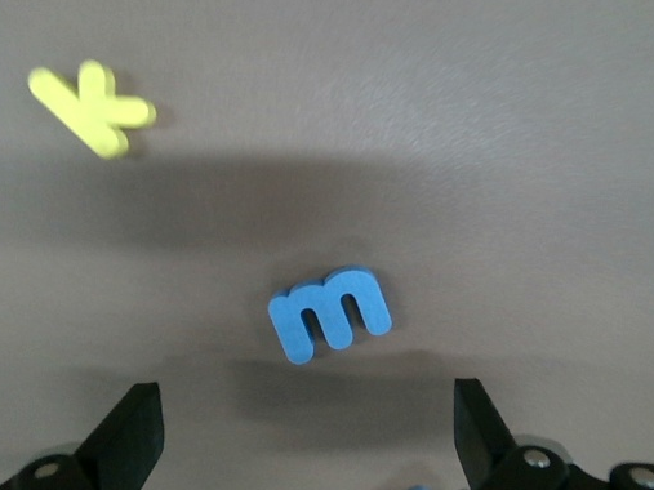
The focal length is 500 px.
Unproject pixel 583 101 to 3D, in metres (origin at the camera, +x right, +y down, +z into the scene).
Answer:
(0.082, -0.046, 0.155)

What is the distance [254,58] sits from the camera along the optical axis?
0.154 m

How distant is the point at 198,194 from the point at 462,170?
0.085 m

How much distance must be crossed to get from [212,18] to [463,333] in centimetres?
13.0

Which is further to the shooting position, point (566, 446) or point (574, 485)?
point (566, 446)

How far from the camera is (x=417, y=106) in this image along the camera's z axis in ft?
0.512

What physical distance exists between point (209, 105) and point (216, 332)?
74 millimetres

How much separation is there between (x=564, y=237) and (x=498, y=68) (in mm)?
59

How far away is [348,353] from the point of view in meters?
0.168

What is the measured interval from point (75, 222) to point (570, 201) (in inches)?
6.34

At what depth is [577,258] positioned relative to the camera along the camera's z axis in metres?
0.162

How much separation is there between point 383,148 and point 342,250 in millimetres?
35

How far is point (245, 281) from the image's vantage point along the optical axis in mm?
165

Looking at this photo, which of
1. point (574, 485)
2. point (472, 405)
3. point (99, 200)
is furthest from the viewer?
point (99, 200)

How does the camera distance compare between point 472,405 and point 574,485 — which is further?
point 472,405

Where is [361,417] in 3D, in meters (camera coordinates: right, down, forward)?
(0.012, 0.058, 0.171)

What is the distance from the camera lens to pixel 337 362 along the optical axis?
0.169m

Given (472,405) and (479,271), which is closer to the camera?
(472,405)

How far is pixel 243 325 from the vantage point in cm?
16.7

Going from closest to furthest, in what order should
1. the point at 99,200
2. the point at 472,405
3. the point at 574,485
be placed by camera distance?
1. the point at 574,485
2. the point at 472,405
3. the point at 99,200

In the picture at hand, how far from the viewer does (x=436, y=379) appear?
16.9 centimetres

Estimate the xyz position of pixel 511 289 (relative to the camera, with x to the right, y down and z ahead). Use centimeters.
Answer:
(6.1, 1.5, 16.4)

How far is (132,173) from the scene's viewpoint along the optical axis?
160 mm
